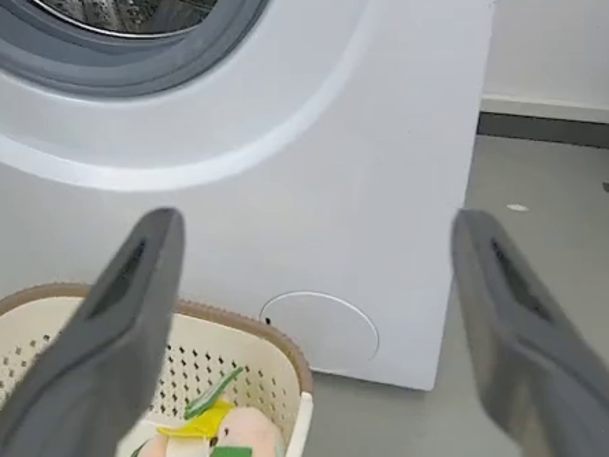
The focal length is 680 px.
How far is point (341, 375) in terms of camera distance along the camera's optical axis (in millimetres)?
711

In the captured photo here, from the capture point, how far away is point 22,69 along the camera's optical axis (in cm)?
54.0

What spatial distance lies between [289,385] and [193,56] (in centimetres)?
26.3

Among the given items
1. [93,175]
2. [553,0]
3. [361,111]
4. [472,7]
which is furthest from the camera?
[553,0]

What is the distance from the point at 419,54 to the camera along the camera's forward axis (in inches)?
16.94

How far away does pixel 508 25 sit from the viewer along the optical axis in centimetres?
92.3

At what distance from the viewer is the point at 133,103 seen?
1.752ft

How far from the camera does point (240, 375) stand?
0.58 metres

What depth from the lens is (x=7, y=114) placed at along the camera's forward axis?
0.57 meters

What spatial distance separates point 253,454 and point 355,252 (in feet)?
0.57

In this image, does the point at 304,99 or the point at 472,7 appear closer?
the point at 472,7

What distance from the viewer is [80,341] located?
0.09 m

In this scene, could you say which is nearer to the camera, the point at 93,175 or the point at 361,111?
the point at 361,111

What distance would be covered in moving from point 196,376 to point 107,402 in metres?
0.55

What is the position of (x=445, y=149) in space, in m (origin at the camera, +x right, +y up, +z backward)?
(0.099, 0.056, -0.475)

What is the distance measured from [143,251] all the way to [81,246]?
56.2cm

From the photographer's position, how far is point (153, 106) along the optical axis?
1.740 feet

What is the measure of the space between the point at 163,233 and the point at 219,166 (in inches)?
17.33

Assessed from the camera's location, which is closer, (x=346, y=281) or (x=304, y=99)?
(x=304, y=99)

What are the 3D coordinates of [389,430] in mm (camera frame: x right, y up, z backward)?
(82, -195, -666)

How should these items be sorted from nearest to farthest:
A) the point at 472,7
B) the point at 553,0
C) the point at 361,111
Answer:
1. the point at 472,7
2. the point at 361,111
3. the point at 553,0

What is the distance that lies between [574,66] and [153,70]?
0.67m

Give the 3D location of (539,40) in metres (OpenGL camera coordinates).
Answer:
(0.329, 0.264, -0.931)
